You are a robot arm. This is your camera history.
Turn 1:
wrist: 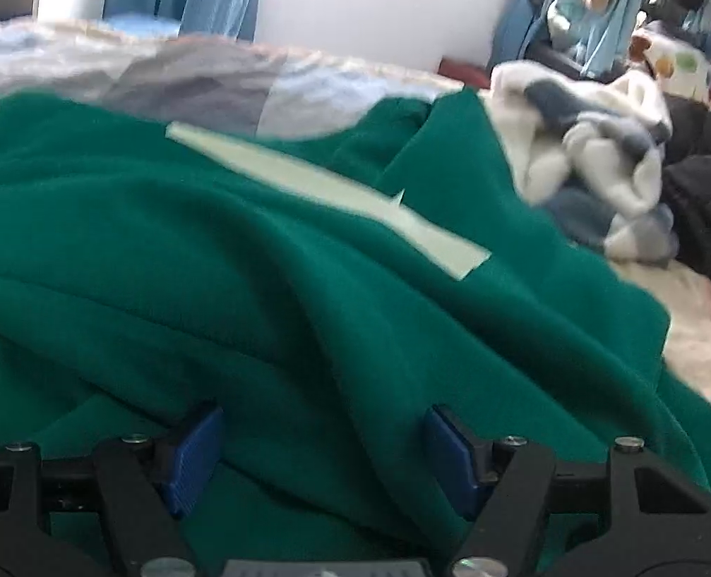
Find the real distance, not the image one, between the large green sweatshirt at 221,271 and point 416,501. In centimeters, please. 7.8 cm
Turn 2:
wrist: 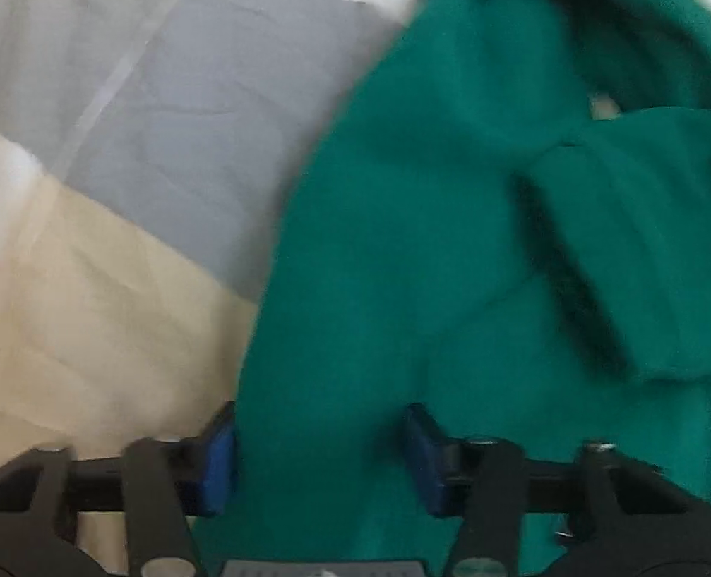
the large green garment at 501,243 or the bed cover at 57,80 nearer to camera the bed cover
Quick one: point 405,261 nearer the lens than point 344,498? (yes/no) no
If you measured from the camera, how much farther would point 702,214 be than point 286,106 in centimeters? 6.9 cm
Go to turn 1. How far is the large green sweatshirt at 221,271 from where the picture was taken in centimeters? 13.5 cm
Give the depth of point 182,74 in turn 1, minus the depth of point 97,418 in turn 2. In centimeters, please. 36.5 cm
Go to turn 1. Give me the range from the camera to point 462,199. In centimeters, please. 24.2 cm
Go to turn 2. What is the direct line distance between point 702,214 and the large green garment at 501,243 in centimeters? 16.7 cm
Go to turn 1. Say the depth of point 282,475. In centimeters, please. 13.2 cm
